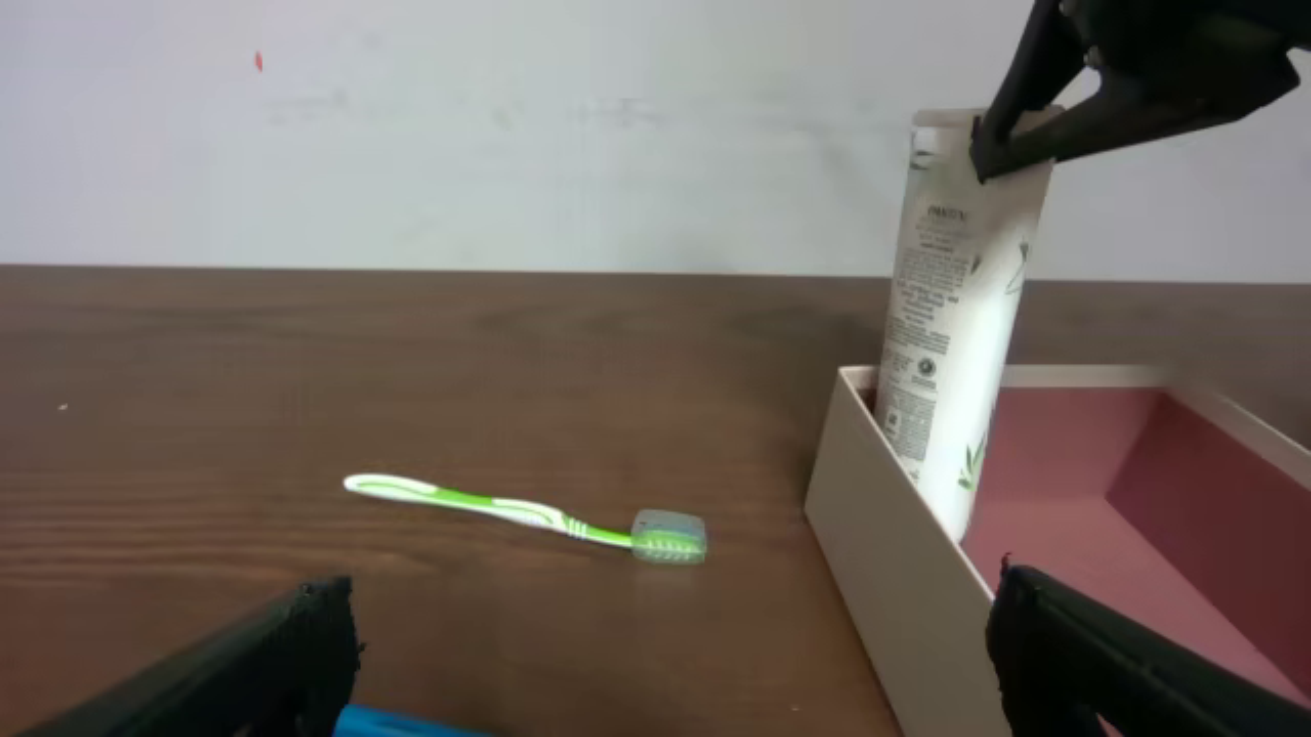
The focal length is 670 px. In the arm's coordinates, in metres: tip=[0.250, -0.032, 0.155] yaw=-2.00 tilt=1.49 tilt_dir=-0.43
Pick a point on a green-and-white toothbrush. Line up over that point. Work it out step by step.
Green-and-white toothbrush: at (666, 541)
Spot straight below the gripper: below the picture
Offset right in the picture ≈ 0.019 m
Offset up in the picture ≈ 0.168 m
Picture right, in the arm's axes = (cos(yaw), sin(yaw)) = (cos(-2.00), sin(-2.00)) = (-0.416, -0.909)
Picture up, in the arm's axes = (-sin(yaw), cos(yaw)) = (0.909, -0.416)
Move = offset right · picture right + offset up · picture up = 0.019 · (-0.416, -0.909) + 0.168 · (0.909, -0.416) = (0.145, -0.087) m
New position = tip + move = (0.250, -0.032) + (0.145, -0.087) = (0.395, -0.119) m
Length of the move = √(0.145² + (-0.087)²) = 0.169 m
Lined up already (within 0.02 m)? 0.169 ≥ 0.02, so no
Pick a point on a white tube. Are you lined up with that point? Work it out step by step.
White tube: at (967, 218)
Spot straight below the gripper: below the picture
Offset right in the picture ≈ 0.114 m
Offset up in the picture ≈ 0.177 m
Picture right, in the arm's axes = (cos(yaw), sin(yaw)) = (cos(-2.00), sin(-2.00)) = (-0.416, -0.909)
Picture up, in the arm's axes = (-sin(yaw), cos(yaw)) = (0.909, -0.416)
Move = offset right · picture right + offset up · picture up = 0.114 · (-0.416, -0.909) + 0.177 · (0.909, -0.416) = (0.113, -0.177) m
New position = tip + move = (0.250, -0.032) + (0.113, -0.177) = (0.363, -0.209) m
Length of the move = √(0.113² + (-0.177)²) = 0.210 m
Lined up (within 0.02 m)? 0.210 ≥ 0.02, so no
